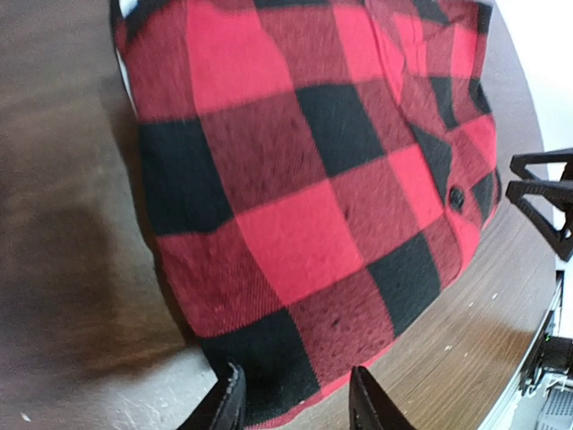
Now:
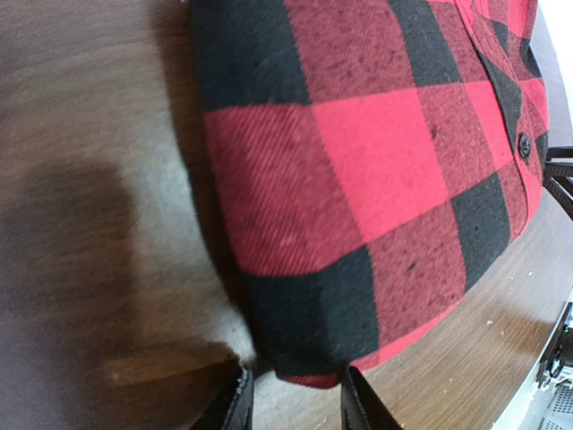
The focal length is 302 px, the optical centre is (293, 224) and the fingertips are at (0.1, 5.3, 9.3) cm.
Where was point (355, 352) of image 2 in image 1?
[299, 391]
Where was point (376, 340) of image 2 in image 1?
[315, 381]
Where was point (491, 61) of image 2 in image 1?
[419, 124]
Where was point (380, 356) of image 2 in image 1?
[323, 393]
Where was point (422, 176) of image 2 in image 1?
[334, 252]
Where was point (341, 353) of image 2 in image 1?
[286, 394]
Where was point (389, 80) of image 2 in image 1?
[301, 179]
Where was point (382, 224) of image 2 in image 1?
[298, 291]
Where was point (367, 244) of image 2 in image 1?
[286, 306]
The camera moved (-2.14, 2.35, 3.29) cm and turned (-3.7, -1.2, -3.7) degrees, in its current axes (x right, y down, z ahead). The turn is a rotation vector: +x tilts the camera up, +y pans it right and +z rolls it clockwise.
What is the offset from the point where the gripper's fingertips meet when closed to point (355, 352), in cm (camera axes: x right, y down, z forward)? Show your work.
Same point in image 1: (299, 391)
Lens distortion: too large to triangulate
Depth ≈ 8.4 cm
Right of the camera ≈ 1.9 cm
Down from the camera ≈ 3.9 cm
Offset = (right, down, depth) − fingertips = (1.9, 3.9, 8.4) − (0.1, 5.3, 9.3) = (1.8, -1.4, -0.9) cm
Between the fingers? maybe
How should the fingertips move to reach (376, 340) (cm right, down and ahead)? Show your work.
Same point in image 1: (315, 381)
Lens distortion: too large to triangulate
Depth ≈ 8.6 cm
Right of the camera ≈ 2.6 cm
Down from the camera ≈ 3.6 cm
Offset = (right, down, depth) − fingertips = (2.6, 3.6, 8.6) − (0.1, 5.3, 9.3) = (2.5, -1.7, -0.7) cm
Between the fingers? no
